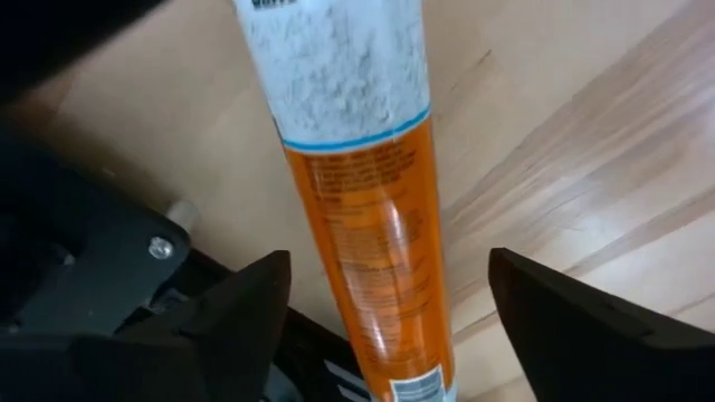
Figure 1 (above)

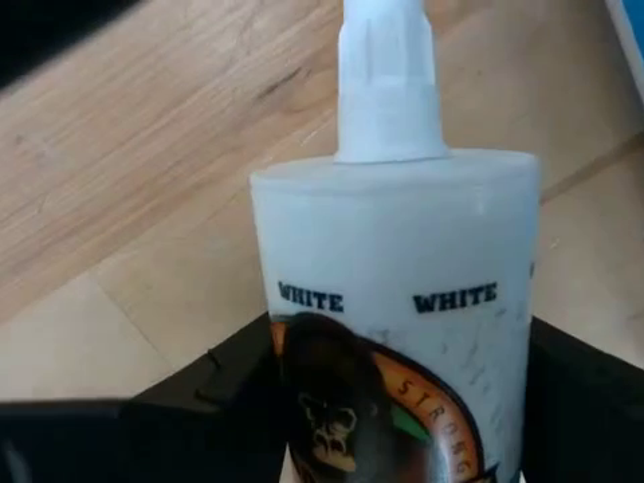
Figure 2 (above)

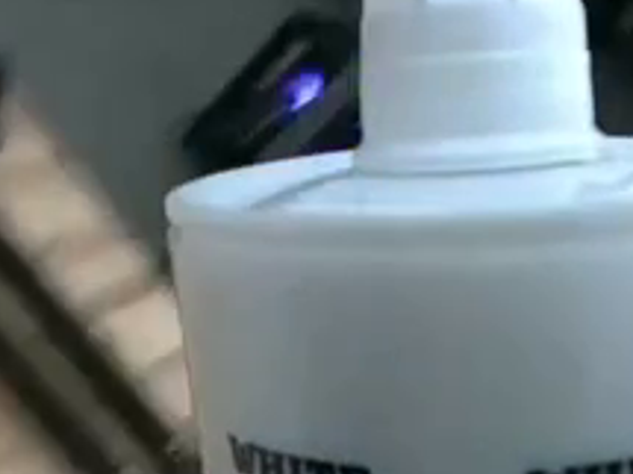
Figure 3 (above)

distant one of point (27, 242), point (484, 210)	Point (27, 242).
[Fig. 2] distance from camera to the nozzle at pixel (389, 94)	3 in.
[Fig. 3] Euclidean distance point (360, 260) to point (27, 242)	24 in.
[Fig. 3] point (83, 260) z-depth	27 in.
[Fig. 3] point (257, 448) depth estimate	3 in.
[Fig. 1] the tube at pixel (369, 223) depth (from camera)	5 in.
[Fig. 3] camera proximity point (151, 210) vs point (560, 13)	Point (560, 13).
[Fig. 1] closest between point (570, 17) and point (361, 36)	Point (361, 36).
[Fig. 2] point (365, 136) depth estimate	3 in.
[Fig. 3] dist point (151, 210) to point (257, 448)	94 in.
